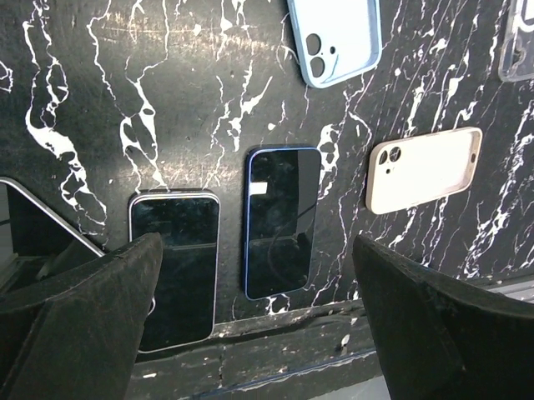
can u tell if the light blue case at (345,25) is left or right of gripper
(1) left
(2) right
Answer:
2
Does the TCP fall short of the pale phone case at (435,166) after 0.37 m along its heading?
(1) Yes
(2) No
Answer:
2
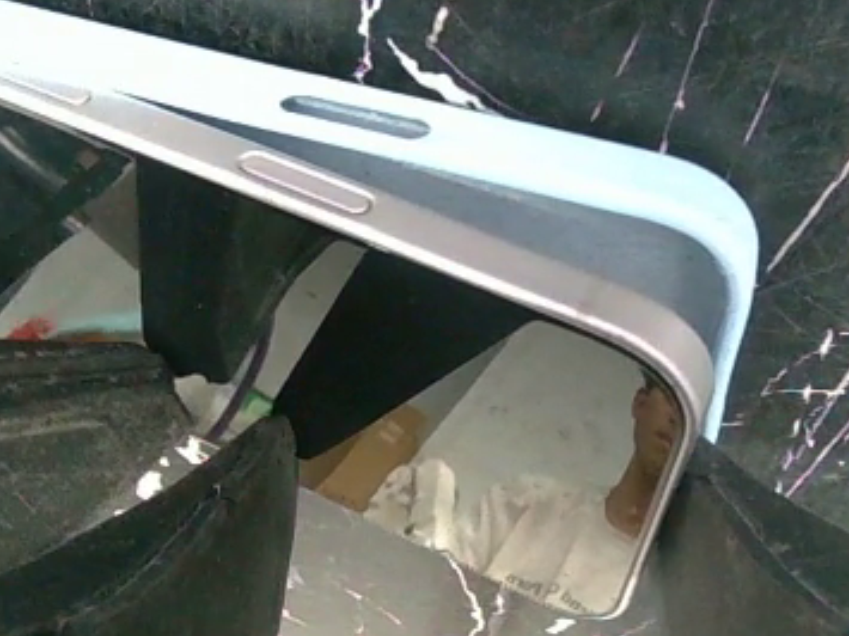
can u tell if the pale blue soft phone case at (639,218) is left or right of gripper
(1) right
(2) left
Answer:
1
